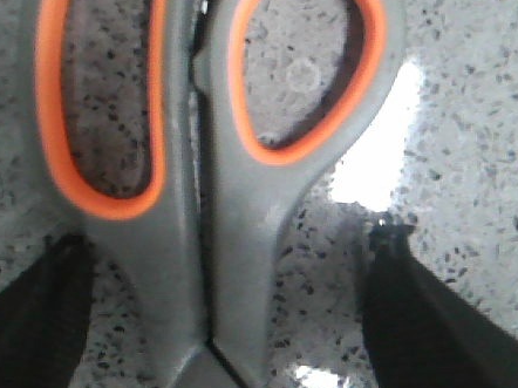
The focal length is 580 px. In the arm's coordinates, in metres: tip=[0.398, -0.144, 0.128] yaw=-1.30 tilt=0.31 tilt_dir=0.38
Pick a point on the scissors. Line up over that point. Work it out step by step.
Scissors: pixel (204, 335)
Where the gripper would land: (228, 279)
Gap right in the image ~ -0.004 m
Gap up in the image ~ -0.012 m
Image right, in the arm's axes = (cos(yaw), sin(yaw)) = (cos(-1.30), sin(-1.30)) = (0.267, -0.964)
Image up, in the arm's axes = (-sin(yaw), cos(yaw)) = (0.964, 0.267)
Move = gap right * image right + gap up * image up = -0.004 * (0.267, -0.964) + (-0.012) * (0.964, 0.267) = (-0.013, 0.001) m
Target = tip + move = (0.398, -0.144) + (-0.013, 0.001) = (0.385, -0.143) m
Length of the move = sqrt((-0.013)**2 + 0.001**2) = 0.013 m
Lined up before the move (within 0.02 m)? 0.013 < 0.02, so yes
